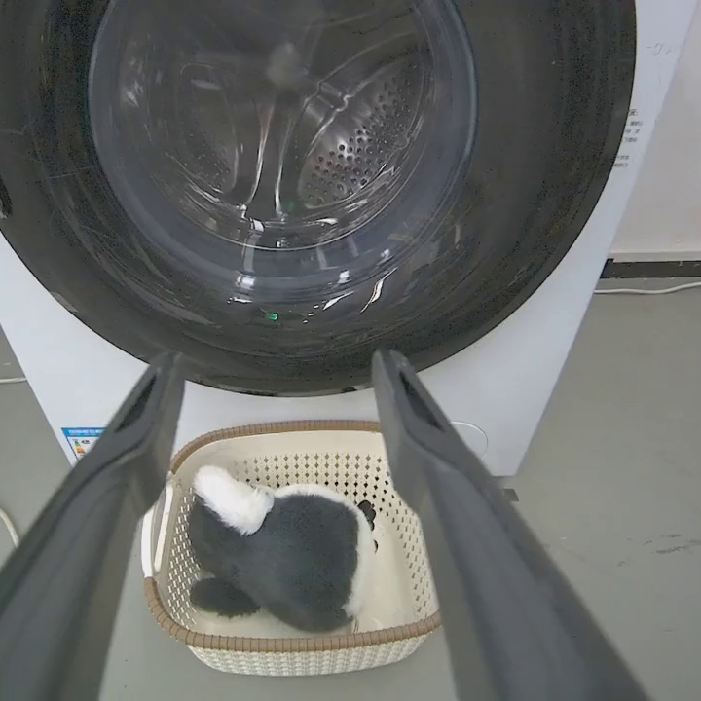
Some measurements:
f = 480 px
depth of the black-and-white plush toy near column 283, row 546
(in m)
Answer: I'd say 0.483 m.
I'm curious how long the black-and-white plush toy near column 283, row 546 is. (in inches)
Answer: around 8.2 in
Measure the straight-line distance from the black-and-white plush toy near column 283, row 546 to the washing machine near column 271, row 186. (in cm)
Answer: Best guess: 35.7 cm.
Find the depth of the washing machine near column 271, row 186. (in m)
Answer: I'd estimate 0.442 m.
